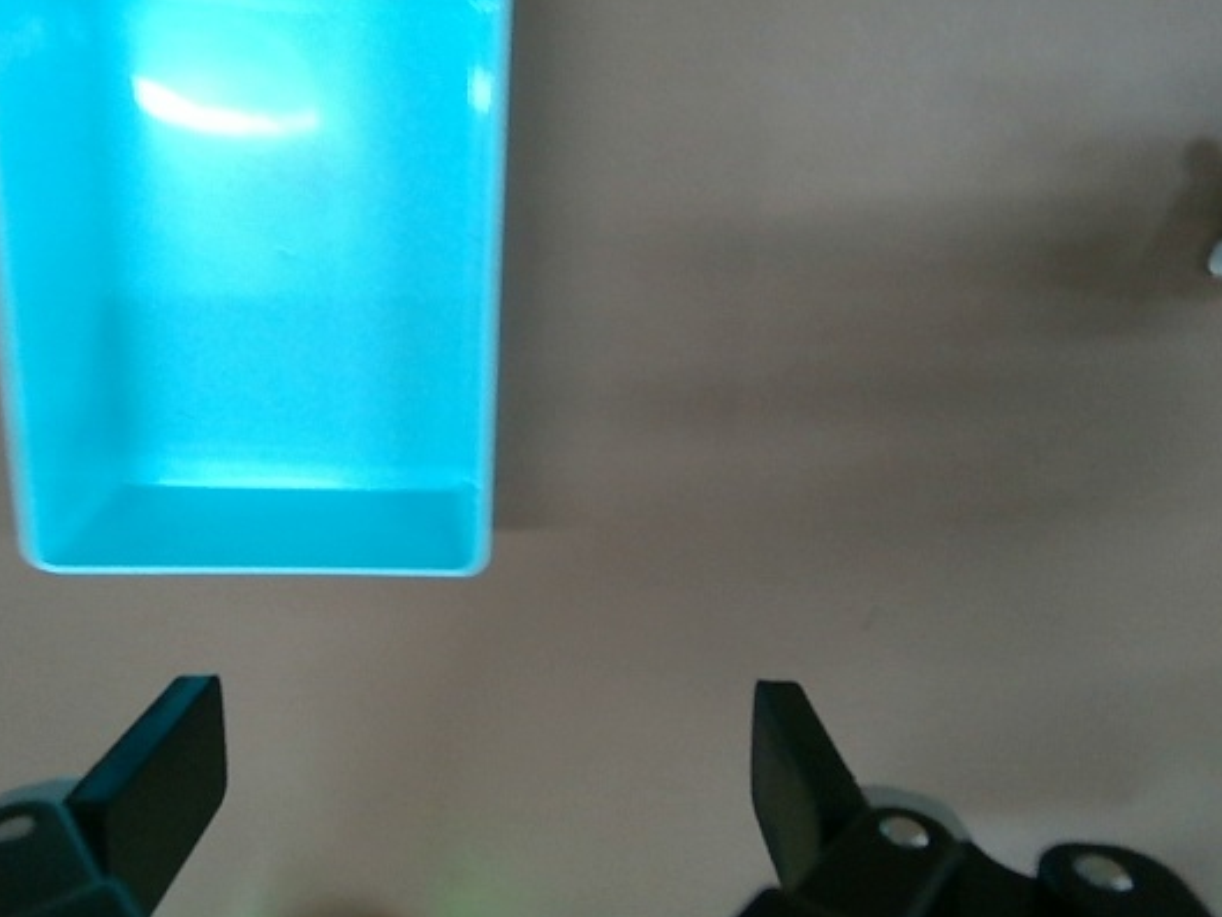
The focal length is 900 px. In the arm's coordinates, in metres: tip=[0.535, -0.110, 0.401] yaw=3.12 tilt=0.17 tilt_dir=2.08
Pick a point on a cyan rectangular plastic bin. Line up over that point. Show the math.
Cyan rectangular plastic bin: at (241, 121)
Spot straight below the gripper: (470, 344)
Error right in the image ≈ -0.127 m
Error up in the image ≈ 0.134 m
Image right, in the arm's axes = (cos(yaw), sin(yaw)) = (cos(3.12), sin(3.12)) = (-1.000, 0.022)
Image up, in the arm's axes = (-sin(yaw), cos(yaw)) = (-0.022, -1.000)
Move = error right * image right + error up * image up = -0.127 * (-1.000, 0.022) + 0.134 * (-0.022, -1.000) = (0.124, -0.137) m
New position = tip + move = (0.535, -0.110) + (0.124, -0.137) = (0.659, -0.247) m
Length of the move = sqrt(0.124^2 + (-0.137)^2) = 0.185 m
Lined up to begin with (within 0.02 m)? 0.185 >= 0.02, so no
